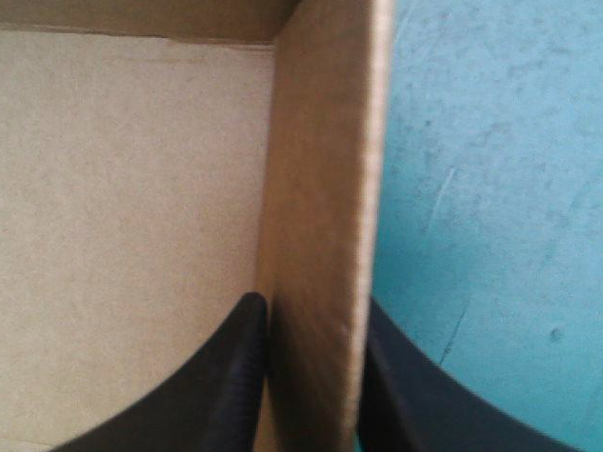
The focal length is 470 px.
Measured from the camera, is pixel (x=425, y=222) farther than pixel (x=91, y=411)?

No.

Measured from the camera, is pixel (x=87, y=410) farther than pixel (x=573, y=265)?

Yes.

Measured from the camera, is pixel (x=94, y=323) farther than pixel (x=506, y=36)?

Yes.

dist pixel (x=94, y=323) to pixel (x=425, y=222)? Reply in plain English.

My estimate is 0.136 metres.

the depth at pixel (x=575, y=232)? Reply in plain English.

Around 0.165 metres.

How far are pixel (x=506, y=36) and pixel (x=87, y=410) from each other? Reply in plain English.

approx 0.215 metres

